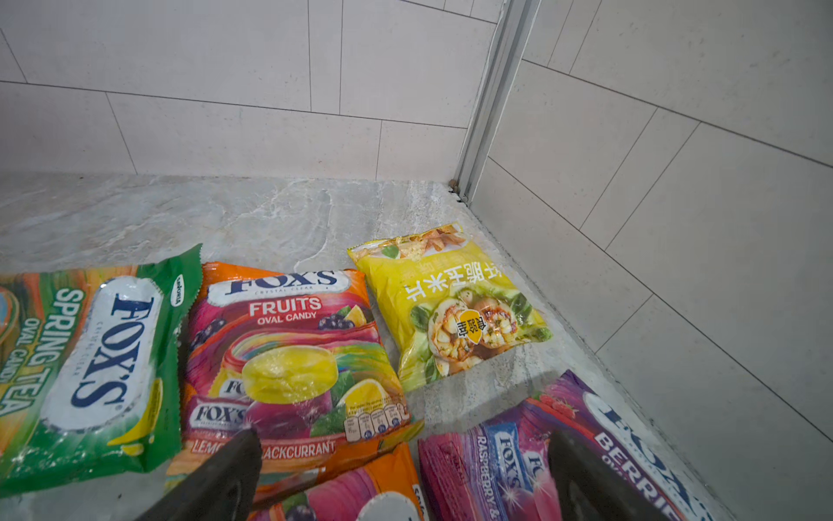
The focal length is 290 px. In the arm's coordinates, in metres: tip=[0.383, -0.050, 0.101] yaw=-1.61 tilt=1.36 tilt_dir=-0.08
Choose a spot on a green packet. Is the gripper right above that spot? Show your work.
Green packet: at (91, 326)
Spot straight below the gripper: (378, 511)
Error right in the image ≈ -0.173 m
Error up in the image ≈ 0.078 m
Image right, in the arm's axes = (cos(yaw), sin(yaw)) = (cos(-1.61), sin(-1.61)) = (-0.039, -0.999)
Image up, in the arm's axes = (-sin(yaw), cos(yaw)) = (0.999, -0.039)
Move = error right × image right + error up × image up = -0.173 × (-0.039, -0.999) + 0.078 × (0.999, -0.039) = (0.085, 0.170) m
New position = tip + move = (0.383, -0.050) + (0.085, 0.170) = (0.468, 0.120) m
Distance to move = √(0.085² + 0.170²) = 0.190 m
Lined up (within 0.02 m)? 0.190 ≥ 0.02, so no
